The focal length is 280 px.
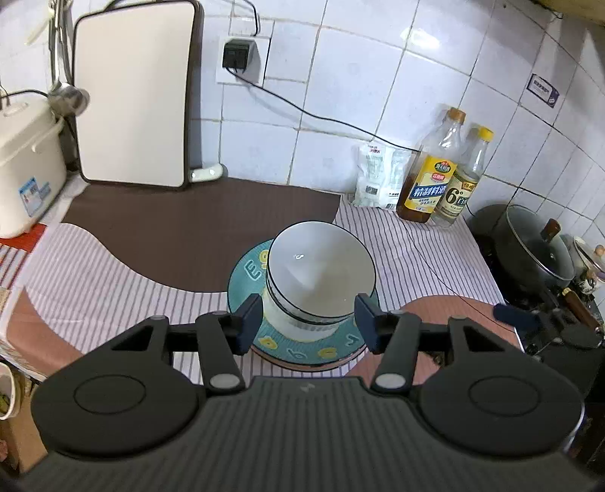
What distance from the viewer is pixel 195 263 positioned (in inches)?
16.49

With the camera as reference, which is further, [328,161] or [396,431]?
[328,161]

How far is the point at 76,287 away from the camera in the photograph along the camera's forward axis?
328mm

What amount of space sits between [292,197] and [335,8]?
0.383m

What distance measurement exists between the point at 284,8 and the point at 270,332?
498mm

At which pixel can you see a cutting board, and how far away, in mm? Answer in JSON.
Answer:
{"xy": [132, 95], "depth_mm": 404}

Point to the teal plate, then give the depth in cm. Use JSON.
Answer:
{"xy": [246, 273], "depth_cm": 38.3}

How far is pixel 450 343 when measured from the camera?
74 mm

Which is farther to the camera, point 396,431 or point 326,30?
point 326,30

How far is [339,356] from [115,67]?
1.989 feet

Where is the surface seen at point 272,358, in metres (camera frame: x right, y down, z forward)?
(-0.039, 0.148, 0.307)

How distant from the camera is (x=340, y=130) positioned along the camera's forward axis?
533 millimetres

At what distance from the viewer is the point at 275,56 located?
0.423 meters

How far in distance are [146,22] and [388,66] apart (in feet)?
1.467

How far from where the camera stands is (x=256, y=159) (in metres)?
0.574

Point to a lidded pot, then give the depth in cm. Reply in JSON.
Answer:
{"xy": [529, 246], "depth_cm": 48.6}

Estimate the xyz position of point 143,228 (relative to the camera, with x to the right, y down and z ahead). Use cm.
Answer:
(-28.8, -0.8, 44.3)

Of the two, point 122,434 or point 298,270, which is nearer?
point 122,434

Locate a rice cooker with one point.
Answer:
(27, 167)

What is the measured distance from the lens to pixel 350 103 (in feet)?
1.610

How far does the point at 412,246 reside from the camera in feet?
1.804
